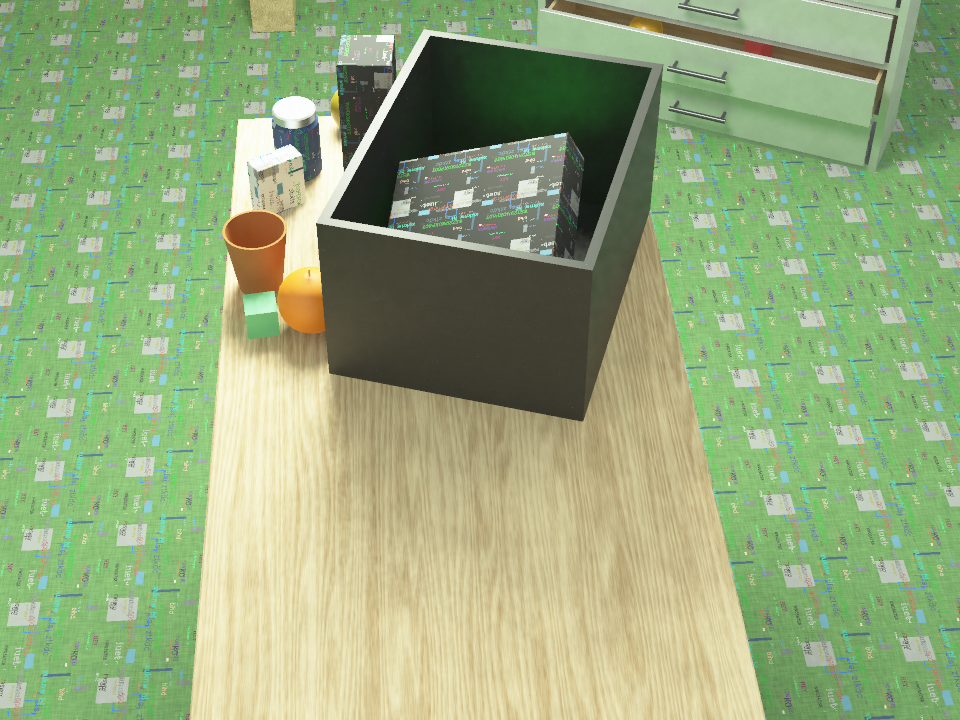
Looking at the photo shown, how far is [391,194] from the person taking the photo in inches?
76.58

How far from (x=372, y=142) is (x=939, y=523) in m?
1.347

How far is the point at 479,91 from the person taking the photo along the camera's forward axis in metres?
2.023

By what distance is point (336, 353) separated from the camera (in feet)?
6.036

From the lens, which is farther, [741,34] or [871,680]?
[741,34]

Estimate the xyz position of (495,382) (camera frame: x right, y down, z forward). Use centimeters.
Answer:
(1.7, 2.5, 180.3)

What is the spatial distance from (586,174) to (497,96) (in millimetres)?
153

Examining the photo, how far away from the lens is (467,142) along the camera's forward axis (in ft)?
6.828

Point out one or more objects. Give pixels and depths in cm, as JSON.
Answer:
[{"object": "cup", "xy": [257, 249], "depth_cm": 189.9}, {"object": "cube", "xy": [261, 315], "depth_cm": 188.8}]

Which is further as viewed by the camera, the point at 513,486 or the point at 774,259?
the point at 774,259

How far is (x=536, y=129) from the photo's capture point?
2039 millimetres

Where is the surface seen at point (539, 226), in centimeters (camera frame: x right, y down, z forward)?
(6.5, -14.6, 176.5)

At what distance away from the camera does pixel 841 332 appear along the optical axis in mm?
3044

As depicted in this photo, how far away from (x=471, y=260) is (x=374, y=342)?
183 mm

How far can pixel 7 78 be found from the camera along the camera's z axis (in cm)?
367.4

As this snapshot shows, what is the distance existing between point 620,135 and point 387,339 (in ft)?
1.416

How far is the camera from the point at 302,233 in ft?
6.746

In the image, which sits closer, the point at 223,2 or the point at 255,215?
the point at 255,215
